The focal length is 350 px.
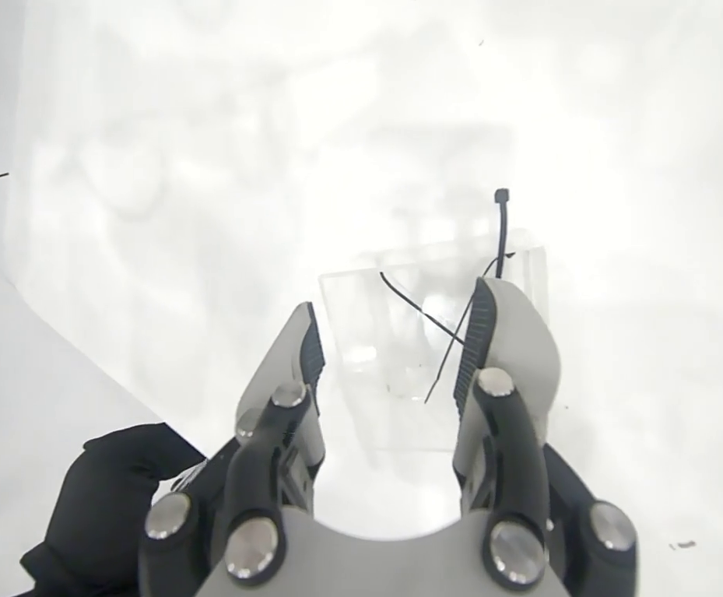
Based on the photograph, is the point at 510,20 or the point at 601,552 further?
the point at 510,20

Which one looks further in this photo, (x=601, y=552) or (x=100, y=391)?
(x=100, y=391)

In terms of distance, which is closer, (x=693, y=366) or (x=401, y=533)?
(x=693, y=366)

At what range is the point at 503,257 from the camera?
16.2 centimetres

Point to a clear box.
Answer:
(357,323)

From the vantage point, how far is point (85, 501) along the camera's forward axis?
75.0 centimetres

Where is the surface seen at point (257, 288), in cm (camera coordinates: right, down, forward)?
(-6.3, -0.6, 22.0)

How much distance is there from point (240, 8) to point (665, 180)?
0.207m

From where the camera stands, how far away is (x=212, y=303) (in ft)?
0.775

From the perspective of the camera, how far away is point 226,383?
0.835 feet

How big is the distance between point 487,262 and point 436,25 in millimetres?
104

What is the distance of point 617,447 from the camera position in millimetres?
168

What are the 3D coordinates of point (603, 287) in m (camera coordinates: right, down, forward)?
(0.111, -0.005, 0.150)

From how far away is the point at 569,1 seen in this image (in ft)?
0.421

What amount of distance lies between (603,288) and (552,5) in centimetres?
11.6

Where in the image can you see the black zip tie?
(502,225)

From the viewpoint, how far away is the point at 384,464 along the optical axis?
226mm

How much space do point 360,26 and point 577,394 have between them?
0.204 m

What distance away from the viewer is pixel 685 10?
0.384 feet
